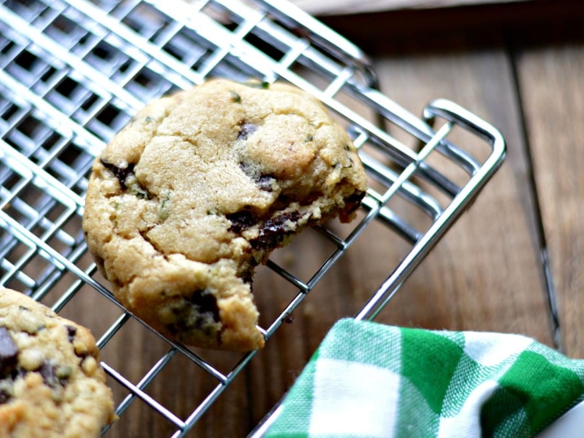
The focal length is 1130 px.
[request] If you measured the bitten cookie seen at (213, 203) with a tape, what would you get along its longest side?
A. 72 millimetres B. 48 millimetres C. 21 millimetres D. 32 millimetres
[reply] A
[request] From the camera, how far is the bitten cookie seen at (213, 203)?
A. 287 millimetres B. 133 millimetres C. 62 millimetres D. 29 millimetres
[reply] A
